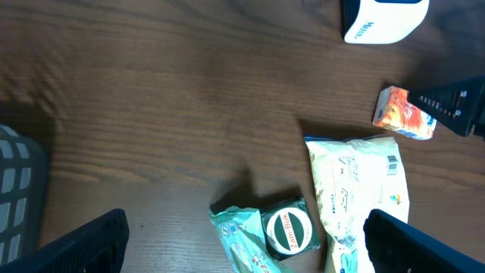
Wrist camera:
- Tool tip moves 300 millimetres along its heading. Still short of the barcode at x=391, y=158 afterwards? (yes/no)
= No.
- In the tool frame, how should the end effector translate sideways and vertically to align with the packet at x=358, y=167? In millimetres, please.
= right 128, down 80
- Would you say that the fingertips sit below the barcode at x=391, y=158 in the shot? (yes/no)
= Yes.
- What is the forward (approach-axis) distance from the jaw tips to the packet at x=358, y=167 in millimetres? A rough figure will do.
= 162
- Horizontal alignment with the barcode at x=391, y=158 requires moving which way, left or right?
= right
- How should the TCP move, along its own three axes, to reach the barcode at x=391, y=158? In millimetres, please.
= right 177, down 81, forward 182
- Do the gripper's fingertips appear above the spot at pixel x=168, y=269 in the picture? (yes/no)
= Yes.
